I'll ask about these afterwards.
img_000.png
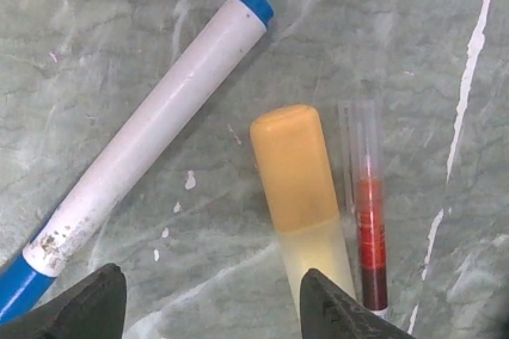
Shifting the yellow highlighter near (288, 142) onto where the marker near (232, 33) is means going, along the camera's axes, 1.8 cm left, 3.2 cm up and 1.0 cm back.
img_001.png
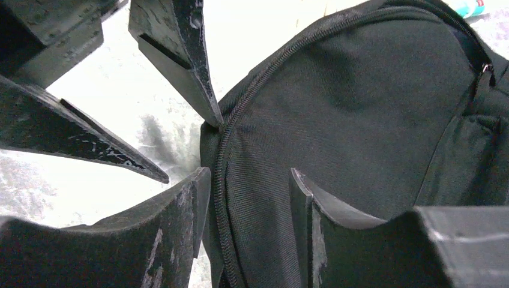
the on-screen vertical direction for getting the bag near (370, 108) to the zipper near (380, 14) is up
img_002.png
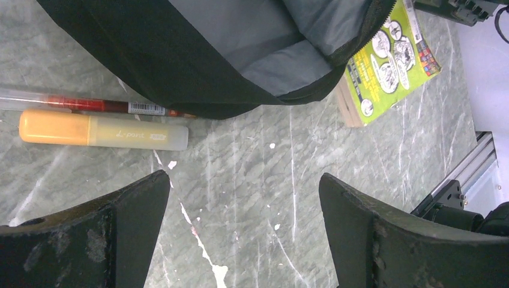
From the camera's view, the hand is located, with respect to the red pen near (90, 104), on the right.
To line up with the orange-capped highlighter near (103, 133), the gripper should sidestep left.
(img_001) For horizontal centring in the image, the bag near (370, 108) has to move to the left.
